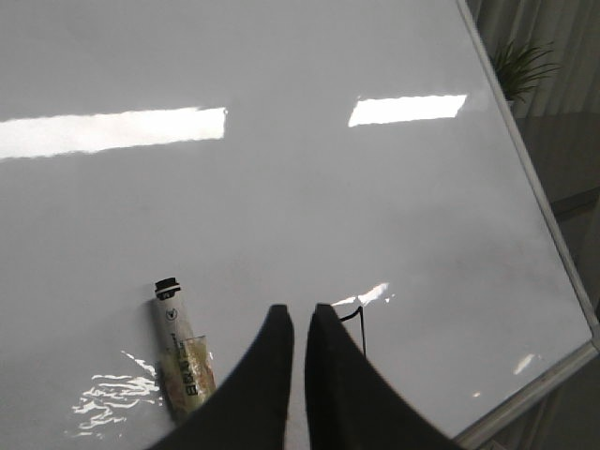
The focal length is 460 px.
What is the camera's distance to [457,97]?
538 millimetres

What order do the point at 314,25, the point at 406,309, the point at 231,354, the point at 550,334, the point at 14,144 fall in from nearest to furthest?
the point at 14,144 → the point at 231,354 → the point at 406,309 → the point at 314,25 → the point at 550,334

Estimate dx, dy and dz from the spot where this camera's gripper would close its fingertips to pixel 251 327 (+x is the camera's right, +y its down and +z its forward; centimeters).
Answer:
(-3.5, 5.5, 22.1)

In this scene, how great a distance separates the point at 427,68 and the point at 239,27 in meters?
0.229

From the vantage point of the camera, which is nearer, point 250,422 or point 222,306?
point 250,422

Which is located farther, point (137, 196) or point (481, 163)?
point (481, 163)

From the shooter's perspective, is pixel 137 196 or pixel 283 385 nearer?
pixel 283 385

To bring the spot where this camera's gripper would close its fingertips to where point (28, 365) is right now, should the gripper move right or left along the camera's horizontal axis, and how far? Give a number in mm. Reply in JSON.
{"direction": "left", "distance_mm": 151}

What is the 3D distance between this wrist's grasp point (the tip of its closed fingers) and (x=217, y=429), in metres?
0.053

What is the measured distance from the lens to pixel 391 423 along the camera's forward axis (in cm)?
6.8

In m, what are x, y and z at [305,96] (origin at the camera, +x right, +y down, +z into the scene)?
(0.004, -0.101, 0.422)

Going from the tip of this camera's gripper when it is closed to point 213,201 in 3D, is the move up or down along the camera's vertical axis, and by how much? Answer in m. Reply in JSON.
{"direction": "up", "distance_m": 0.037}

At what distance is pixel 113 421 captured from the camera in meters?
0.276

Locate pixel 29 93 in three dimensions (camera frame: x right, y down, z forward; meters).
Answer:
(-0.173, -0.072, 0.299)

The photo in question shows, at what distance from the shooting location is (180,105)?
35.3 centimetres

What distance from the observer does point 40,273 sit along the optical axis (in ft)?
0.901

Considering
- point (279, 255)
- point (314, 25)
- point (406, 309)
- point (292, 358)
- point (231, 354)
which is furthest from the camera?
point (314, 25)

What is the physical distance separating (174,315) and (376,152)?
0.255 metres

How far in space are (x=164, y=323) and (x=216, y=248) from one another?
0.072 m

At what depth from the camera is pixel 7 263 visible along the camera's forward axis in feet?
0.877

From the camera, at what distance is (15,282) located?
0.875ft

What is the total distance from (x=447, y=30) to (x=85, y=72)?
42.1cm

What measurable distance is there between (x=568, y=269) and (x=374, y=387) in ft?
1.876

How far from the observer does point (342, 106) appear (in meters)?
0.442

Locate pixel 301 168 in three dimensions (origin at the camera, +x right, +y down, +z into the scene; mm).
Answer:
(1, -33, 398)

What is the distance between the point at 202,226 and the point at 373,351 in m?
0.176

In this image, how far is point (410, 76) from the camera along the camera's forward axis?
50.4 centimetres
